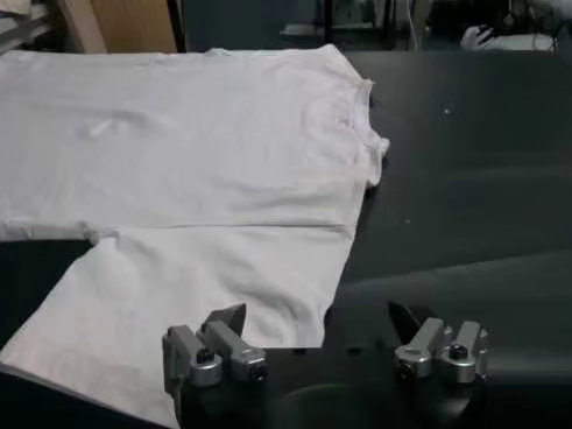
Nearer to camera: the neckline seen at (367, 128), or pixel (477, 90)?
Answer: The neckline seen at (367, 128).
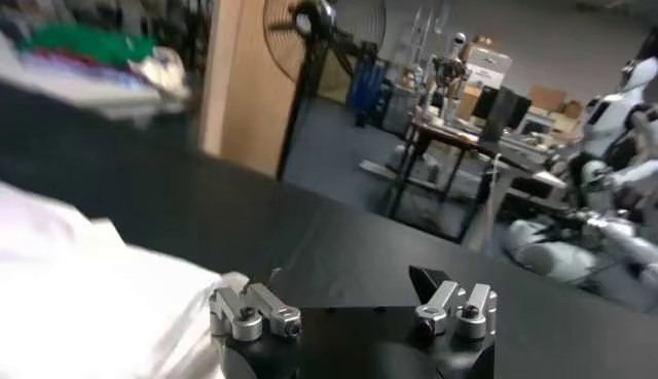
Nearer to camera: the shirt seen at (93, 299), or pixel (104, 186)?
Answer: The shirt seen at (93, 299).
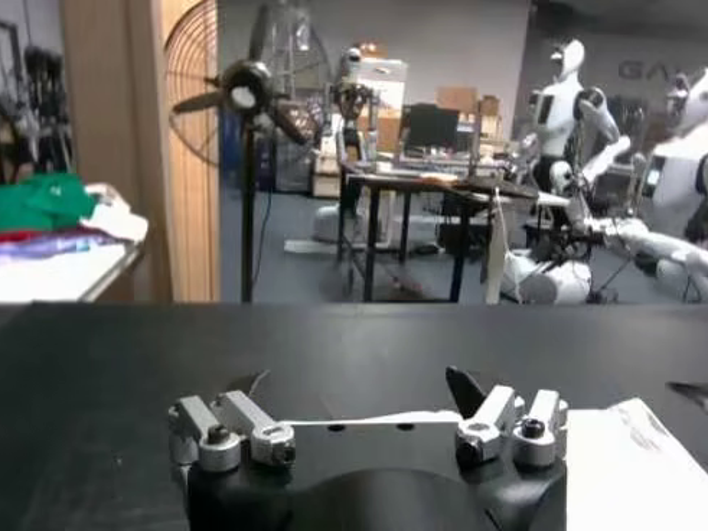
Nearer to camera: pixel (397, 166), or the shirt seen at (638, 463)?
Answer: The shirt seen at (638, 463).
